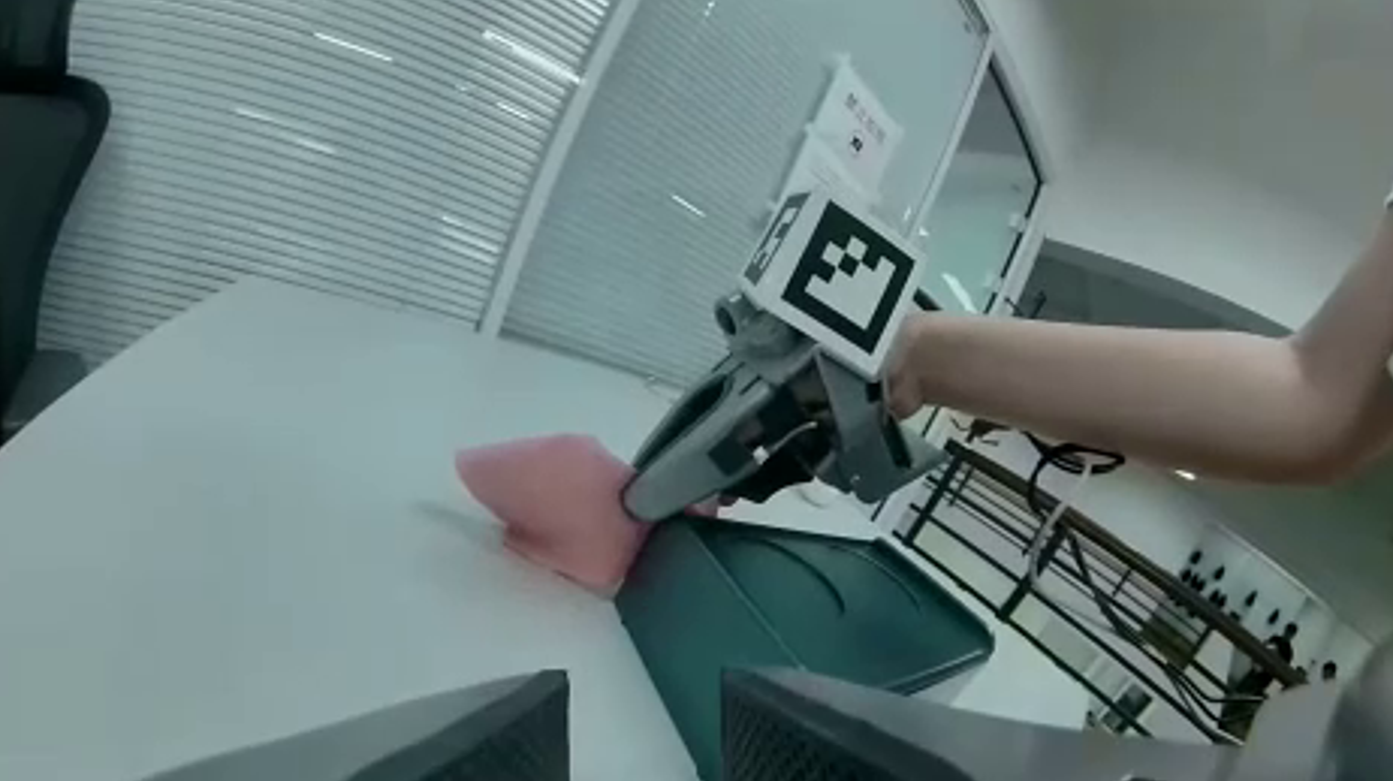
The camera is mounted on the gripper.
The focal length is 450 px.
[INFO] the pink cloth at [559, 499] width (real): 12 centimetres
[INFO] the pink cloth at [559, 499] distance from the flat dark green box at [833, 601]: 17 centimetres
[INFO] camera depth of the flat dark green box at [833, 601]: 25 centimetres
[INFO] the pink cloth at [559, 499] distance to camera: 26 centimetres
